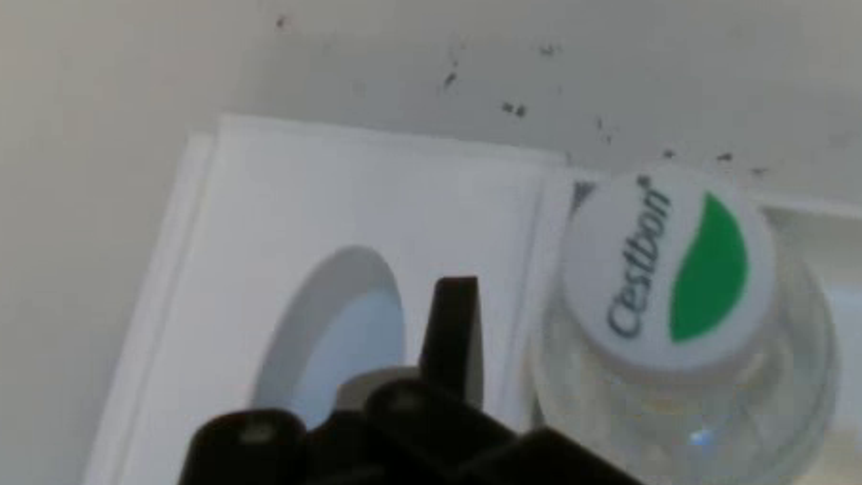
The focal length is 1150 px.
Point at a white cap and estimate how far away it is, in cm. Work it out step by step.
Position in the image: (668, 280)
Opposite edges: (668, 166), (668, 385)
Size in pixels = 385 - 166 = 219 px
Physical size ≈ 3.2 cm
Depth = focal length * physical size / size in pixels = 1150 * 3.2 / 219 = 16.8 cm
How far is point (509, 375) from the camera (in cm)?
27.8
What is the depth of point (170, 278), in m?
0.307
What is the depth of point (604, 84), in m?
0.393
